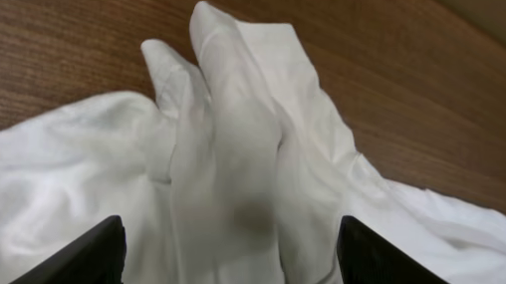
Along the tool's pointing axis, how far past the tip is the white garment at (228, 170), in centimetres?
about 2.1 centimetres
